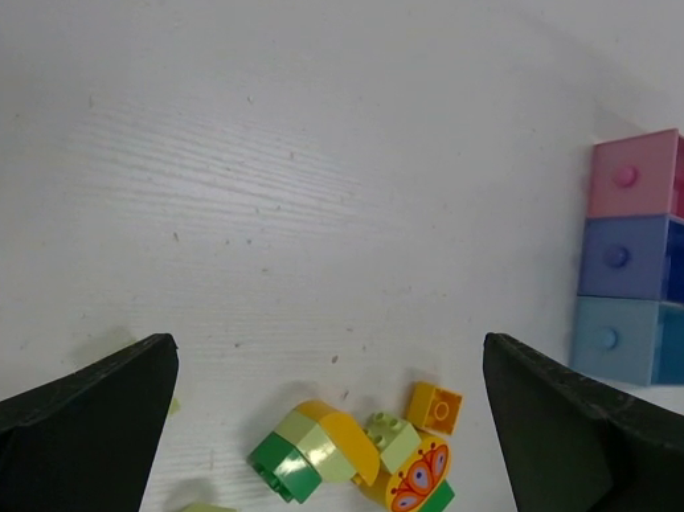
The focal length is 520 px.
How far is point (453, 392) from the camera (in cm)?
38.1
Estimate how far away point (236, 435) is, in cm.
31.5
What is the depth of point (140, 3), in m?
0.273
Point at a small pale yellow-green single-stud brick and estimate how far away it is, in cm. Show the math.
Pixel: (299, 430)
Edge pixels: (285, 416), (350, 479)
Size in the image = √((350 - 285)² + (479 - 416)²) = 91 px
Physical size ≈ 5.6 cm
Distance = focal length × physical size / size in the image = 520 × 5.6 / 91 = 32.0 cm
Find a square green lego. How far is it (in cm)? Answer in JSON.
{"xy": [435, 506], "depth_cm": 36.8}
